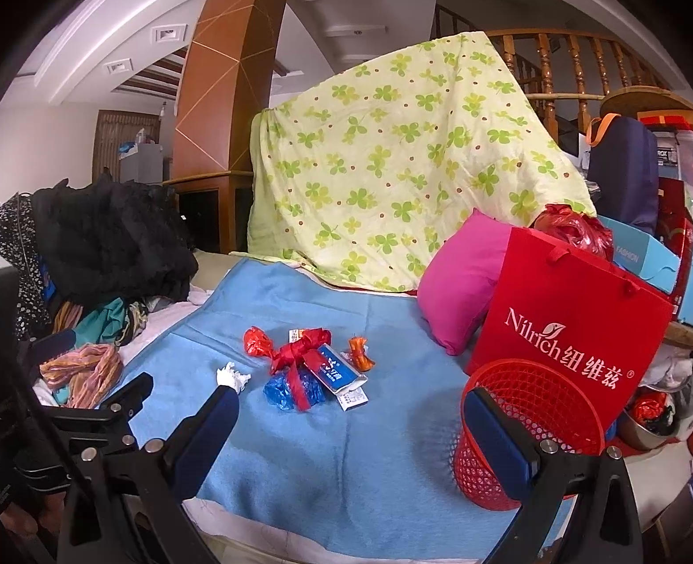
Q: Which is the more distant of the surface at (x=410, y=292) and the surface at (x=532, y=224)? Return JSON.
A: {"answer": "surface at (x=410, y=292)"}
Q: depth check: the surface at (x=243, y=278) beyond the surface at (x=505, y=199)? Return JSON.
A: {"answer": true}
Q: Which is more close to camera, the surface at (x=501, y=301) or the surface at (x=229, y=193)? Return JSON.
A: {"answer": "surface at (x=501, y=301)"}
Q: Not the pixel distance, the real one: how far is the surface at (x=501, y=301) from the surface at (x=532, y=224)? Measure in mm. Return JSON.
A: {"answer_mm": 333}
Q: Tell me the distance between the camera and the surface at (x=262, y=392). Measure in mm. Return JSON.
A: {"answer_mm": 457}
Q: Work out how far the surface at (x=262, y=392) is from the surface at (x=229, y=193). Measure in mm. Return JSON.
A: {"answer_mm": 962}
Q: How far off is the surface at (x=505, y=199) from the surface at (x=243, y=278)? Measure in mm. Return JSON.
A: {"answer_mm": 895}
